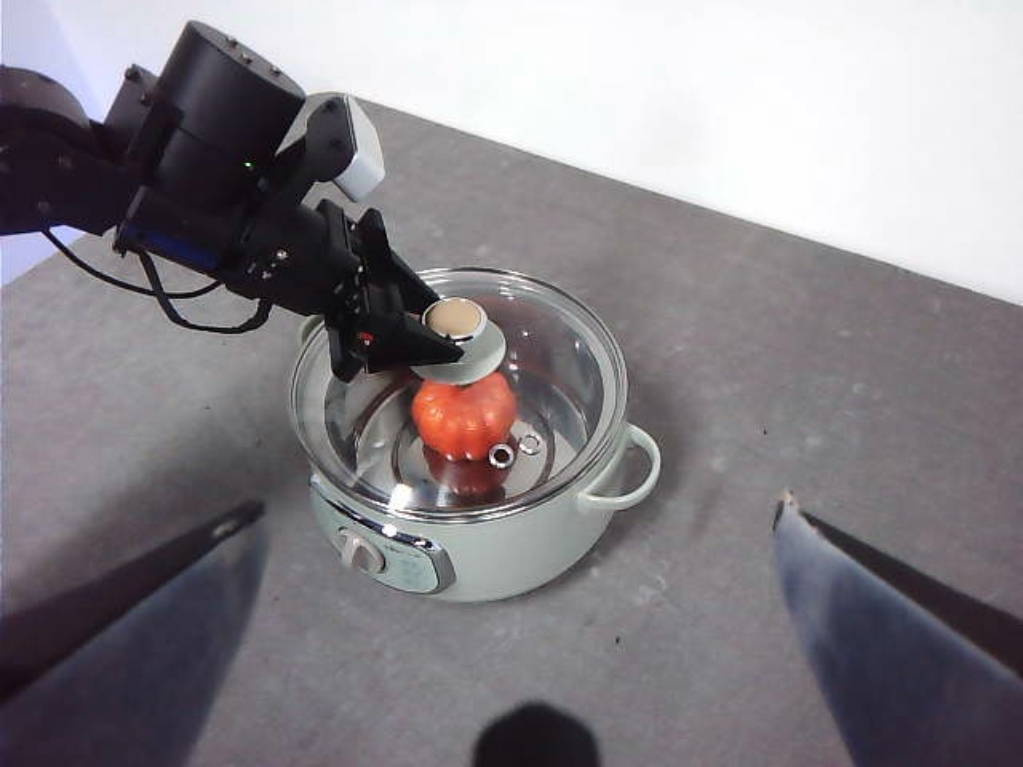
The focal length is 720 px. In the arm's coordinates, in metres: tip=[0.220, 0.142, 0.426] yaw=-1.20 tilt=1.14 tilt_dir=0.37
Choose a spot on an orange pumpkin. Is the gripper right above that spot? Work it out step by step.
Orange pumpkin: at (459, 419)
Where the gripper would land: below the picture
Gap right in the picture ≈ -0.041 m
Gap up in the picture ≈ 0.279 m
Picture right, in the arm's axes = (cos(yaw), sin(yaw)) = (cos(-1.20), sin(-1.20)) = (0.362, -0.932)
Picture up, in the arm's axes = (-sin(yaw), cos(yaw)) = (0.932, 0.362)
Move = gap right · picture right + gap up · picture up = -0.041 · (0.362, -0.932) + 0.279 · (0.932, 0.362) = (0.245, 0.139) m
Target = tip + move = (0.220, 0.142) + (0.245, 0.139) = (0.465, 0.281) m
Distance to move = √(0.245² + 0.139²) = 0.282 m
Lined up (within 0.02 m)? 0.282 ≥ 0.02, so no
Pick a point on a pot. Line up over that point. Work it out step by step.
Pot: at (438, 528)
Where the gripper would land: below the picture
Gap right in the picture ≈ -0.047 m
Gap up in the picture ≈ 0.173 m
Picture right, in the arm's axes = (cos(yaw), sin(yaw)) = (cos(-1.20), sin(-1.20)) = (0.362, -0.932)
Picture up, in the arm's axes = (-sin(yaw), cos(yaw)) = (0.932, 0.362)
Move = gap right · picture right + gap up · picture up = -0.047 · (0.362, -0.932) + 0.173 · (0.932, 0.362) = (0.144, 0.106) m
Target = tip + move = (0.220, 0.142) + (0.144, 0.106) = (0.364, 0.248) m
Distance to move = √(0.144² + 0.106²) = 0.179 m
Lined up already (within 0.02 m)? 0.179 ≥ 0.02, so no
